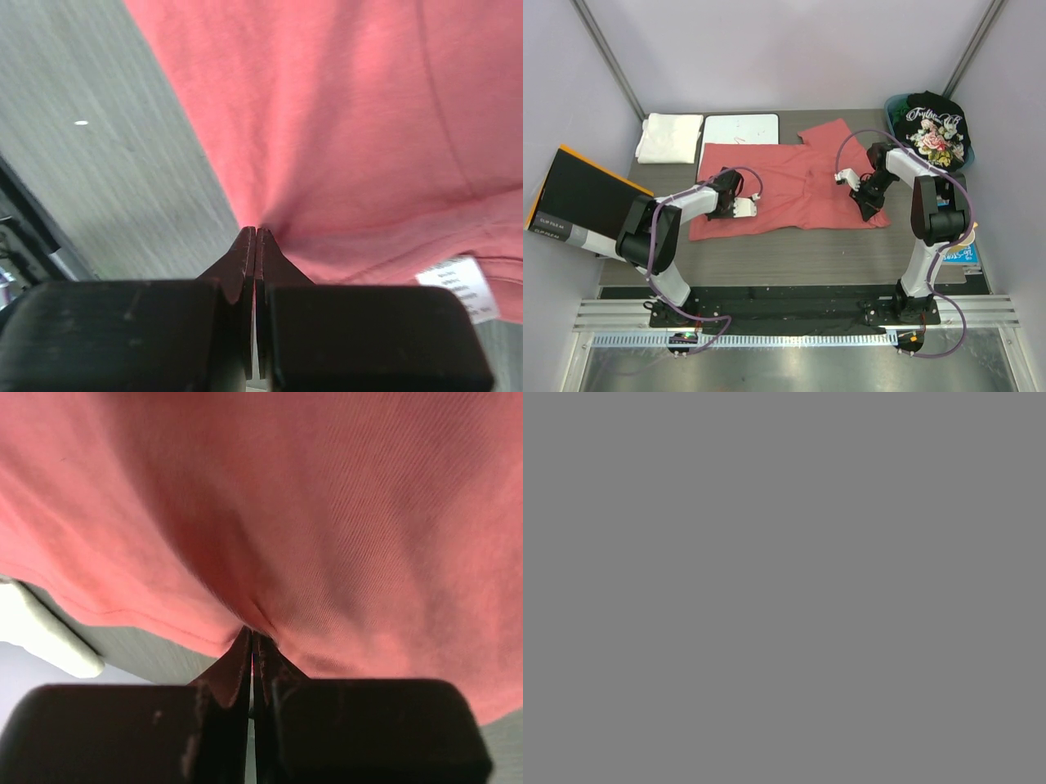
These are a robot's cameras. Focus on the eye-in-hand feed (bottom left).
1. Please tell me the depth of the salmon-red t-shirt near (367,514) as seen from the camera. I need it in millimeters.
~81 mm
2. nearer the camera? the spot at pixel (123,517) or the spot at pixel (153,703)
the spot at pixel (153,703)
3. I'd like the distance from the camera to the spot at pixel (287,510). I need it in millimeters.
~89 mm
